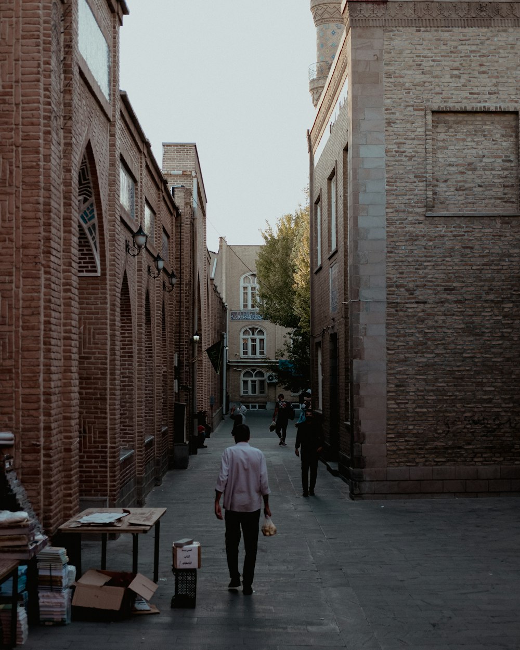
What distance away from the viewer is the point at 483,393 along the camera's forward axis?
1423 cm

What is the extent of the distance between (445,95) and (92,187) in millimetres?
7371

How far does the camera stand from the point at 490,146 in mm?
14500

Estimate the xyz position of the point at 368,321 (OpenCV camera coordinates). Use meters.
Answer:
(1.96, -0.06, 14.13)

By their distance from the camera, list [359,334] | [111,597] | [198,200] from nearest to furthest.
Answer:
[111,597] → [359,334] → [198,200]

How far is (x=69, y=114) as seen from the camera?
8.28 metres

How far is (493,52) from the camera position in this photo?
14.4 meters

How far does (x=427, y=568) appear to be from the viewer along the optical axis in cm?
878

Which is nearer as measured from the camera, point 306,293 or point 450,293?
point 450,293

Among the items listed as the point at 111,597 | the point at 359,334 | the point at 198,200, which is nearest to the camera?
the point at 111,597

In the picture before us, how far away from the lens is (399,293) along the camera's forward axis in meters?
14.2

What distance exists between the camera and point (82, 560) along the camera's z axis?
8906 millimetres

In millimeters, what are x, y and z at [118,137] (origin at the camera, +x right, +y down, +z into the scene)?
(-2043, -2710, 11297)

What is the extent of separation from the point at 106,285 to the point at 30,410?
3.52 metres

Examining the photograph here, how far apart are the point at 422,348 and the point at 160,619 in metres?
8.61

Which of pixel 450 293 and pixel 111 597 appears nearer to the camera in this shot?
pixel 111 597

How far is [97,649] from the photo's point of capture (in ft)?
19.6

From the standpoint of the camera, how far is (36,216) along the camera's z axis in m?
7.46

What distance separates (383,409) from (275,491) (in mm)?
2790

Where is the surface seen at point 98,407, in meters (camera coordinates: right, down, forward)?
(-2.20, 1.12, 10.62)

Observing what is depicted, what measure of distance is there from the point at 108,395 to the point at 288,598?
420 cm

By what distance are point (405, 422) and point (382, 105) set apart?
5804 millimetres

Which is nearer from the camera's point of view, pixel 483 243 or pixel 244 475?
pixel 244 475
